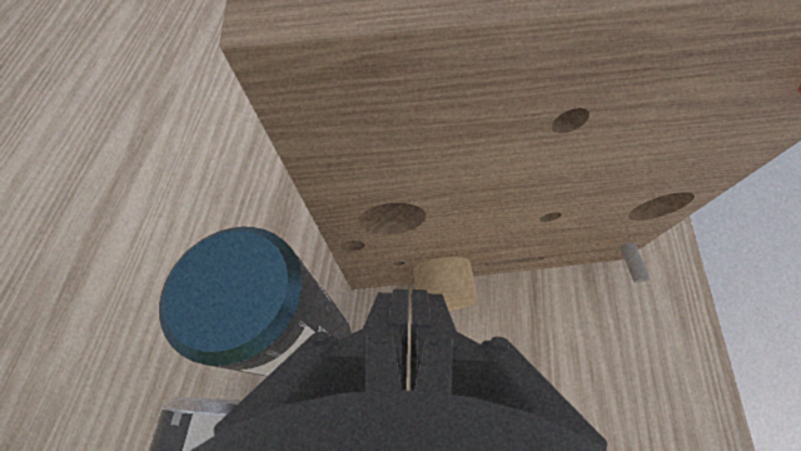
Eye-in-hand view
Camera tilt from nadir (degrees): 26
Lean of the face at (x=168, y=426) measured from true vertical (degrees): 58
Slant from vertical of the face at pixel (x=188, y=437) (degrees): 79
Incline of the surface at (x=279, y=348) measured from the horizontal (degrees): 90
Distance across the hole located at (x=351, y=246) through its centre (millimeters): 14
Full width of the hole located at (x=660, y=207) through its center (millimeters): 30
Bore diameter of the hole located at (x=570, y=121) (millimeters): 12
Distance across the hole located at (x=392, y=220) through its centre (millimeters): 33
